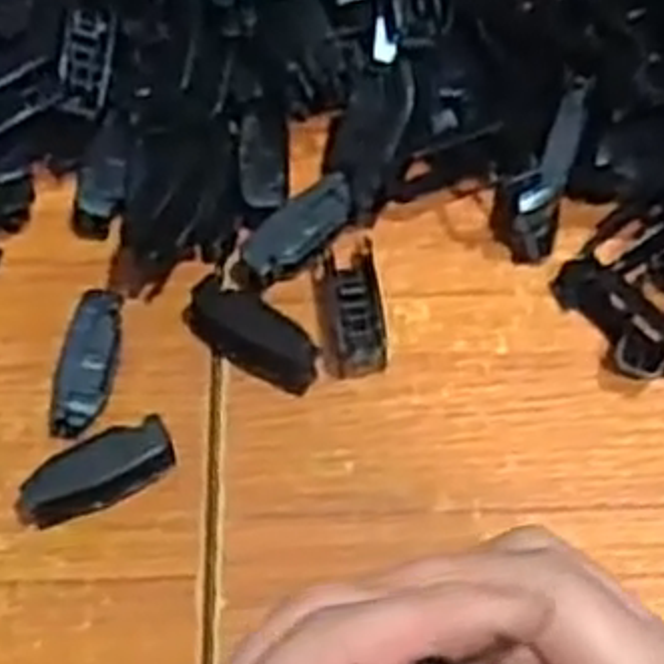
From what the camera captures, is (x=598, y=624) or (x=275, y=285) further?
(x=275, y=285)

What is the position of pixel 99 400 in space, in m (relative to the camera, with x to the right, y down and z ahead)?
(-0.076, 0.023, 0.414)

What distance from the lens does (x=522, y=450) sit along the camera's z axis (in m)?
0.411

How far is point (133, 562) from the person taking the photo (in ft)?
1.289

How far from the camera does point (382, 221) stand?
461 mm

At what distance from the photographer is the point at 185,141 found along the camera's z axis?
1.412 feet

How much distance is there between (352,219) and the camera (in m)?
0.449

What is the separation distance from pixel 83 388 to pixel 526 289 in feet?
0.512

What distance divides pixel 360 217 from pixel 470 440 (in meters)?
0.090

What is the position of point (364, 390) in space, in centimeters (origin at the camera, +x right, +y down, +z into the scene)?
(1.1, 2.0, 42.5)

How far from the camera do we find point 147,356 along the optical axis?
0.431 m

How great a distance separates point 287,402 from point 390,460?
0.040 meters

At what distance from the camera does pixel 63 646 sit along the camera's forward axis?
0.380m

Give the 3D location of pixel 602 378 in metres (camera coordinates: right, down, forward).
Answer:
(0.092, 0.016, 0.427)

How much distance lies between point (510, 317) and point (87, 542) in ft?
0.533

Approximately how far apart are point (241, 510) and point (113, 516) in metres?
0.041

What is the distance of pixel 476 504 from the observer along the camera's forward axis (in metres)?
0.402

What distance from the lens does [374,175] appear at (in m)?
0.445

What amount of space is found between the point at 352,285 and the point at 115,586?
130 millimetres
